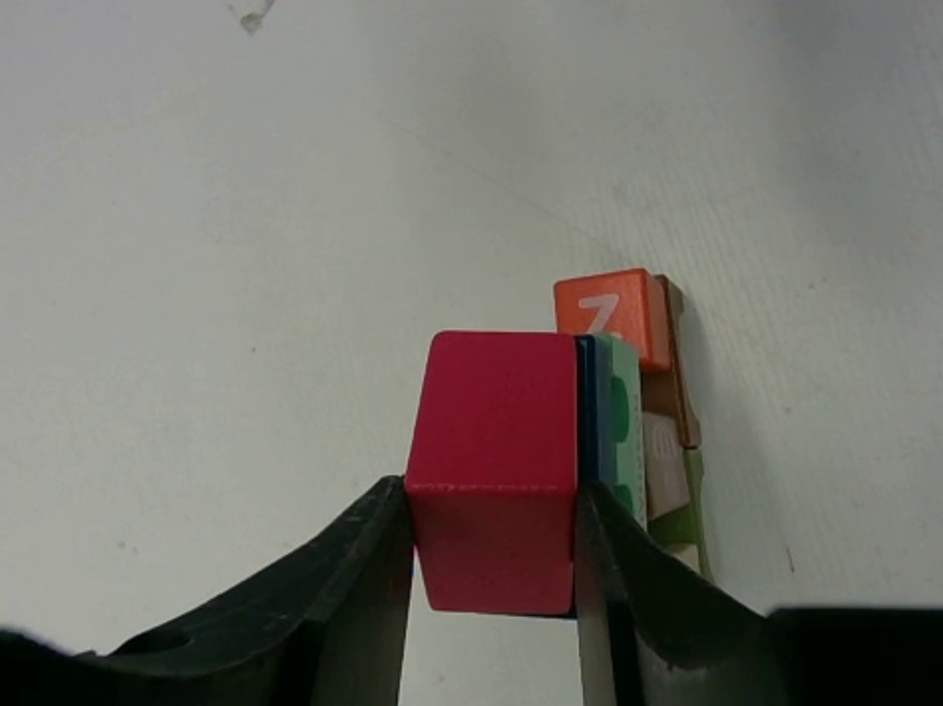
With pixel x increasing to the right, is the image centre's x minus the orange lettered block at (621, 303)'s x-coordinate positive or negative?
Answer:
Negative.
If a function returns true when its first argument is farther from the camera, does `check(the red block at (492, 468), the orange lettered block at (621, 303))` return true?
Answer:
No.
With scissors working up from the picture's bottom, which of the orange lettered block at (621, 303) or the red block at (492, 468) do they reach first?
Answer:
The red block.
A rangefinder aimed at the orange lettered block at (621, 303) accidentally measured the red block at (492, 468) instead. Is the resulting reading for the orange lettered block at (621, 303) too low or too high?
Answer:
Too low.
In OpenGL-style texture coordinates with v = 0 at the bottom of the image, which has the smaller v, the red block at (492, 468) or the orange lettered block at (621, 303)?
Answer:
The red block.
